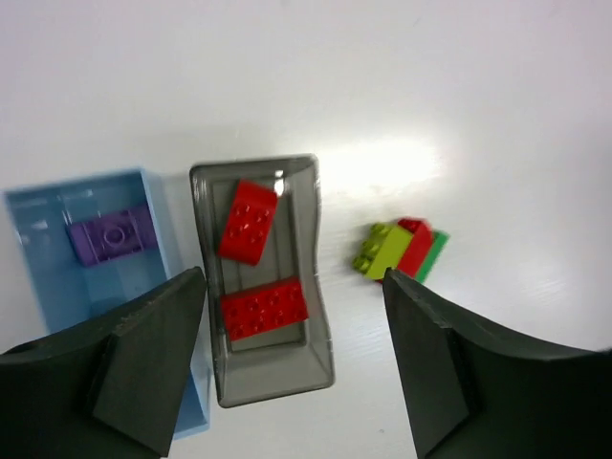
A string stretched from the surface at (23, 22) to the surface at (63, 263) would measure seventeen centimetres.
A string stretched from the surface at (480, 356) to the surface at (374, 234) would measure twenty-five centimetres.
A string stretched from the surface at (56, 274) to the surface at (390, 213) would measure twenty-five centimetres.
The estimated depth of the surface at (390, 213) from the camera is thirty-three centimetres.
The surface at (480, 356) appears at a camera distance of seven centimetres.
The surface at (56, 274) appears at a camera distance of twenty-three centimetres.
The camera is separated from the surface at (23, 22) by twenty-five centimetres.
